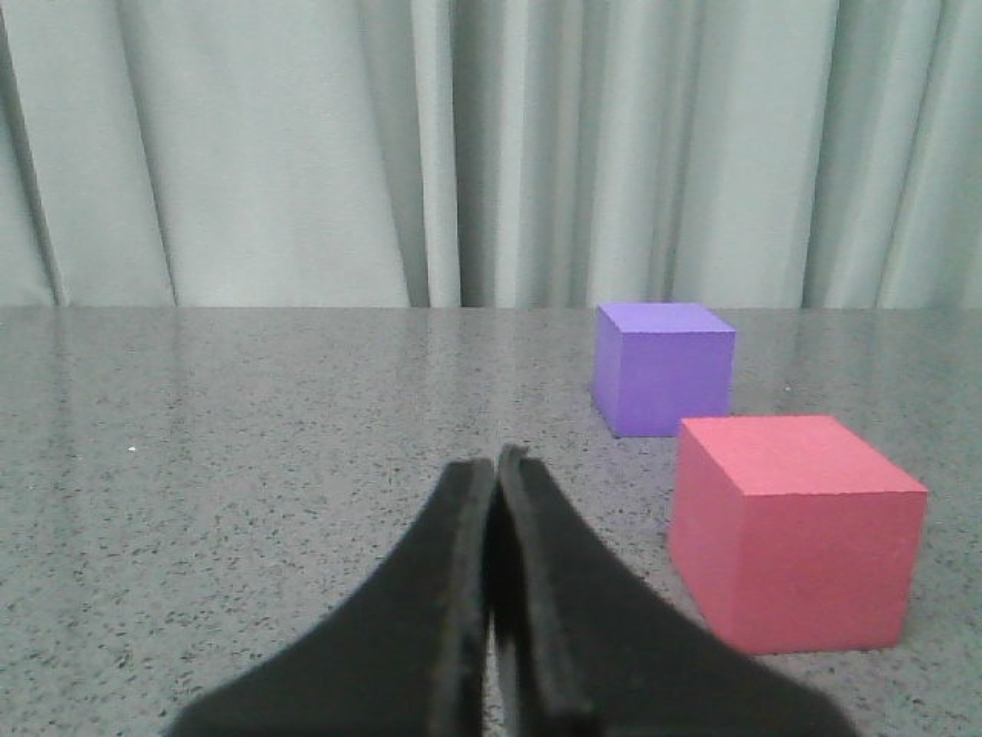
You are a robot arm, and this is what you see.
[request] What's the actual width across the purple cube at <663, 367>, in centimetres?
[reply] roughly 7.9 centimetres
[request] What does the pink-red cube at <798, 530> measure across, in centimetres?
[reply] roughly 8.7 centimetres
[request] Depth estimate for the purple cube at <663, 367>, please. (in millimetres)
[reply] roughly 397 millimetres
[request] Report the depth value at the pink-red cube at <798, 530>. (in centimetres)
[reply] roughly 23.6 centimetres
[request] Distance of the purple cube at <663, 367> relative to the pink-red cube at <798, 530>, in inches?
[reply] roughly 6.6 inches
